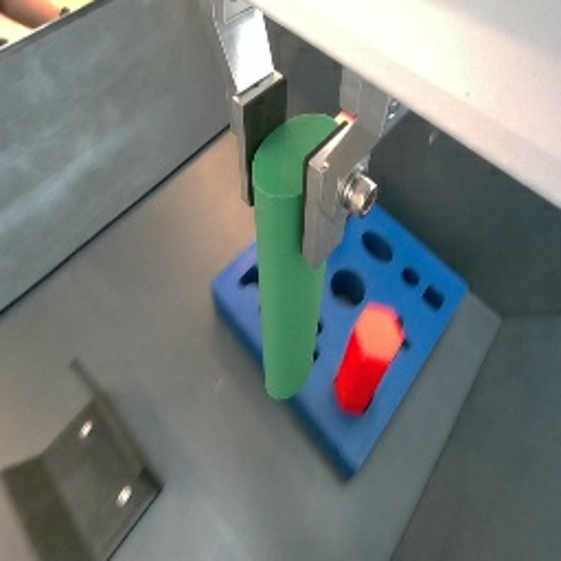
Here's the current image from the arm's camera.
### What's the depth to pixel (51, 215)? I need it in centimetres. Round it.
Roughly 48 cm.

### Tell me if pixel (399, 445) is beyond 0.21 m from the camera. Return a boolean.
True

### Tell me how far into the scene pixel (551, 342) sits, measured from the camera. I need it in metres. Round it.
Roughly 0.39 m.

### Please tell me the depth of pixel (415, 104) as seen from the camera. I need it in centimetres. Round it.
Roughly 7 cm.

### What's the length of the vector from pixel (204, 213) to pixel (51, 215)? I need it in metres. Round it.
Roughly 0.21 m.

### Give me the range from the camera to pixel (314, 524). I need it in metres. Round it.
Roughly 0.36 m.

